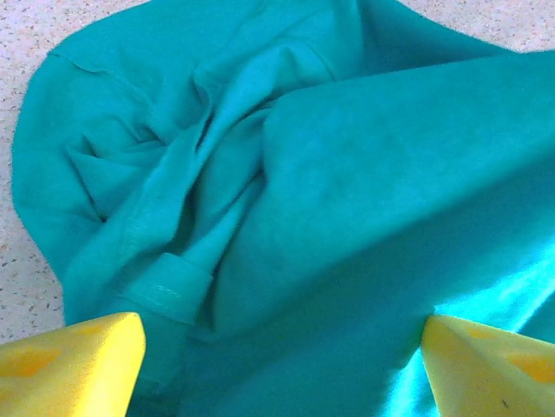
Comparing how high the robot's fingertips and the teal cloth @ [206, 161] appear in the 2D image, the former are lower.
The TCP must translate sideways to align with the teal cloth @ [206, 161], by 4 centimetres to the left.
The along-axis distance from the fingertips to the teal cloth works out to 10 centimetres.
